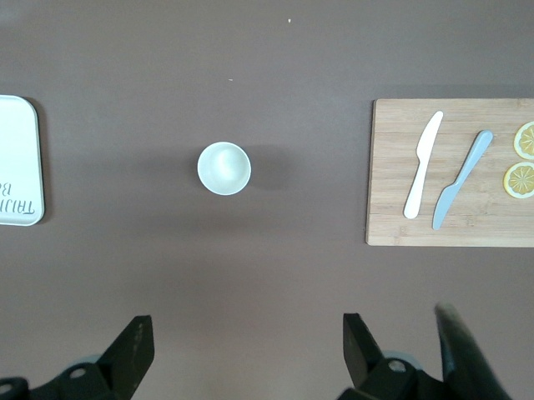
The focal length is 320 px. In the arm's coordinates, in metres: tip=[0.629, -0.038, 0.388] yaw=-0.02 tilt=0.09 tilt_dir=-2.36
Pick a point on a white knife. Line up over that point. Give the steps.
White knife: pixel (422, 164)
Spot straight below the gripper: (273, 195)
Offset right in the image ≈ 0.238 m
Offset up in the image ≈ 0.051 m
Image right, in the arm's axes = (cos(yaw), sin(yaw)) = (cos(-0.02), sin(-0.02)) = (1.000, -0.020)
Image up, in the arm's axes = (-sin(yaw), cos(yaw)) = (0.020, 1.000)
Move = offset right × image right + offset up × image up = 0.238 × (1.000, -0.020) + 0.051 × (0.020, 1.000) = (0.239, 0.046) m
New position = tip + move = (0.629, -0.038) + (0.239, 0.046) = (0.868, 0.008) m
Distance to move = √(0.239² + 0.046²) = 0.243 m
Lined up to begin with (within 0.02 m)? 0.243 ≥ 0.02, so no
